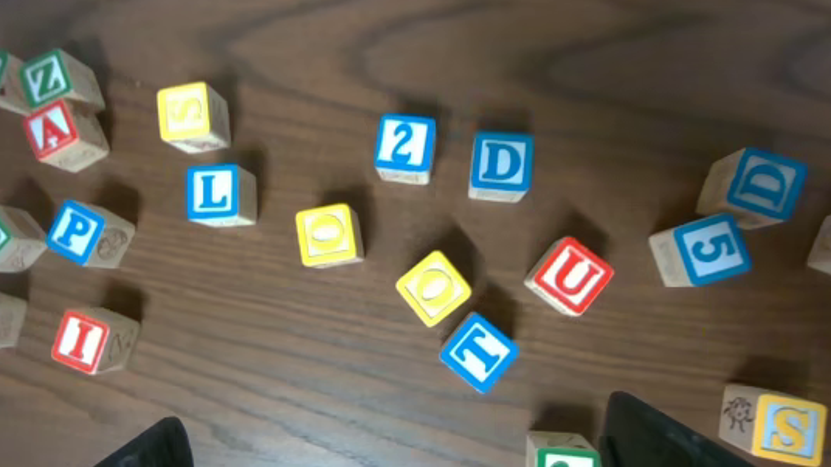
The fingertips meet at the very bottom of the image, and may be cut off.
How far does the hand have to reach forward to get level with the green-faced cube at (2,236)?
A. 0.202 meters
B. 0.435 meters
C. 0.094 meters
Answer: A
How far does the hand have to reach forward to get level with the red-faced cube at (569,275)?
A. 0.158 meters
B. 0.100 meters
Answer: A
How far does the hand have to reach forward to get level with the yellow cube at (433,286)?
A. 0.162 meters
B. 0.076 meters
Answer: A
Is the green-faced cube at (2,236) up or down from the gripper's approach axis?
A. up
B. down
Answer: B
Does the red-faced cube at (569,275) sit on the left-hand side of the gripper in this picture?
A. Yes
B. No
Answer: B
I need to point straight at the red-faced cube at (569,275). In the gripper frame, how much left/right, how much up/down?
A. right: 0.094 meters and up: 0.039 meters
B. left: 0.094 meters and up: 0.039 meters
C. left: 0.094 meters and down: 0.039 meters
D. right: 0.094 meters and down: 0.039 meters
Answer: D
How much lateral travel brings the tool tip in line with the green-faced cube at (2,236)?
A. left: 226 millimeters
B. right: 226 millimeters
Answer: A
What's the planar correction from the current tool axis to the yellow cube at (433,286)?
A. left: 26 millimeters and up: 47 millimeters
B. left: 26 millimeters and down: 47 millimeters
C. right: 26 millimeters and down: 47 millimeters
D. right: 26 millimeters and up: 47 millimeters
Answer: C
